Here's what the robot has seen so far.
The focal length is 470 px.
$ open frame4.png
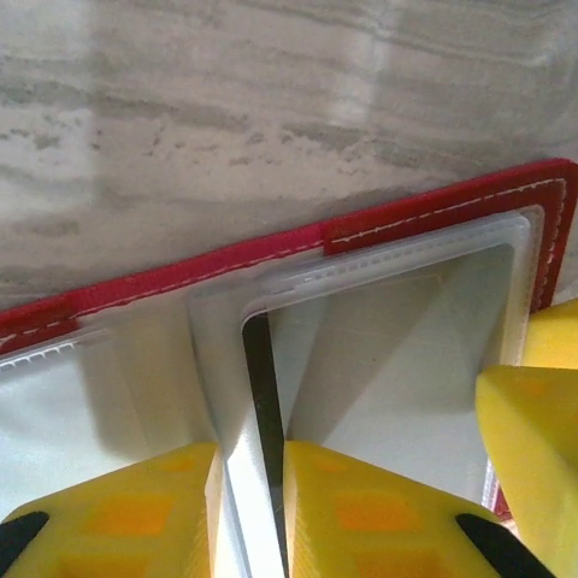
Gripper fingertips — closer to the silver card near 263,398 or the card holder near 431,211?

The silver card.

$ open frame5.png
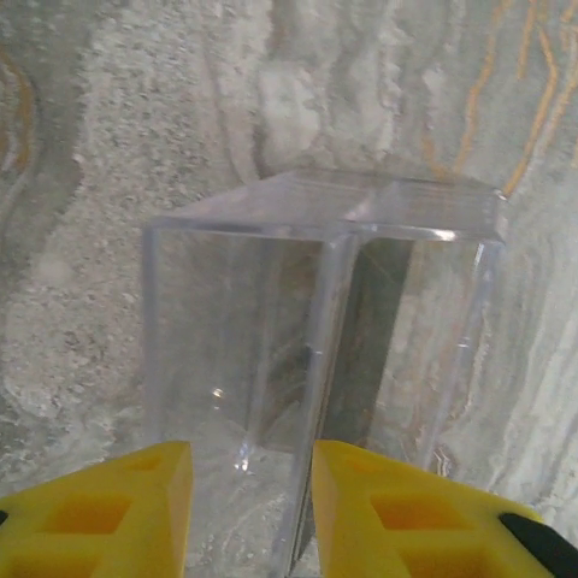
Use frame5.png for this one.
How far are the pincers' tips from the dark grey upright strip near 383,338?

3 inches.

